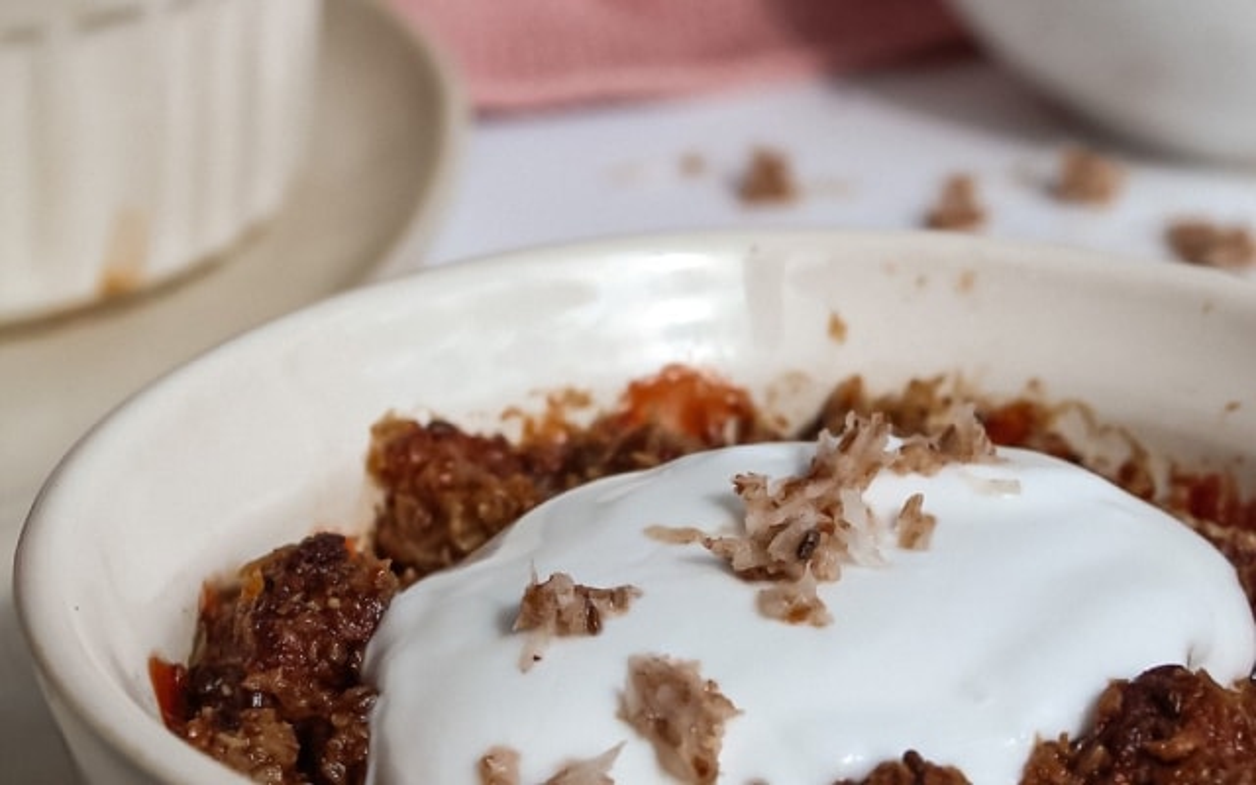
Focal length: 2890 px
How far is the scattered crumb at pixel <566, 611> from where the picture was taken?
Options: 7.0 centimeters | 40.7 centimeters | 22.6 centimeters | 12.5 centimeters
22.6 centimeters

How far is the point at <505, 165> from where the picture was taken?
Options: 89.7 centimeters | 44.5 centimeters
44.5 centimeters

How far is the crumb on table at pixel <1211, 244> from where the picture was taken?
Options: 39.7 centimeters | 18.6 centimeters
39.7 centimeters

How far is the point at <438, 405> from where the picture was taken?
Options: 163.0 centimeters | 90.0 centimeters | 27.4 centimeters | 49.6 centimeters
27.4 centimeters

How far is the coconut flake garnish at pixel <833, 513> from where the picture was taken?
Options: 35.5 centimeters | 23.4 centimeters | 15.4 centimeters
23.4 centimeters

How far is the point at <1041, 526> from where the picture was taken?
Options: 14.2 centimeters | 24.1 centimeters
24.1 centimeters

